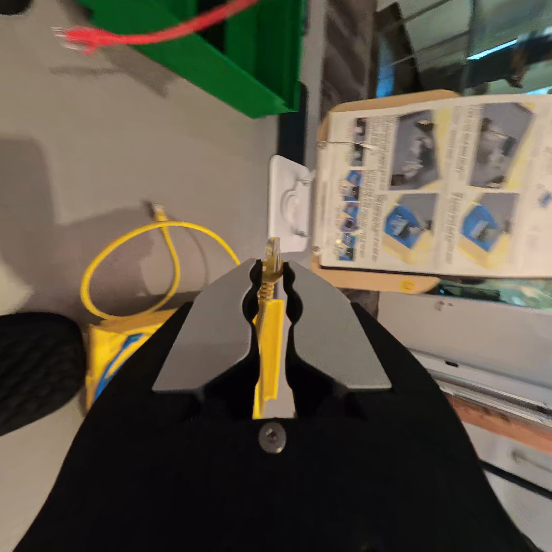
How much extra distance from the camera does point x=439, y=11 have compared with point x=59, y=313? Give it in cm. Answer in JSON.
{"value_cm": 266.4}
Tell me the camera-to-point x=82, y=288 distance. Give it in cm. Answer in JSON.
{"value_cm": 28.8}
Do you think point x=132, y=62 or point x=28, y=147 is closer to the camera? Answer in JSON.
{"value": "point x=28, y=147"}
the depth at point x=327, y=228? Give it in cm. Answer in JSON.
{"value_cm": 45.6}
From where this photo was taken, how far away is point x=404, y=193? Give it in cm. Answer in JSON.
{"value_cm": 41.1}
